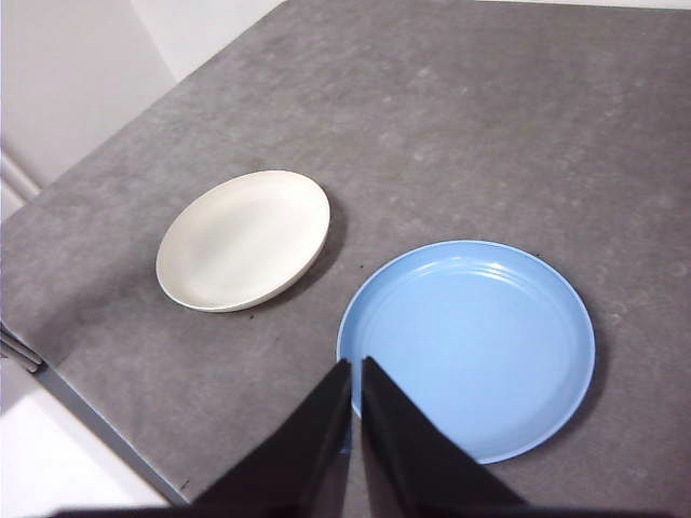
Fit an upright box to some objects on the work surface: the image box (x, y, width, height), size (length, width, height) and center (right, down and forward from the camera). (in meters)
1. white plate: [155, 171, 174, 141]; [0.189, 0.186, 0.024]; [-0.110, -0.022, 0.546] m

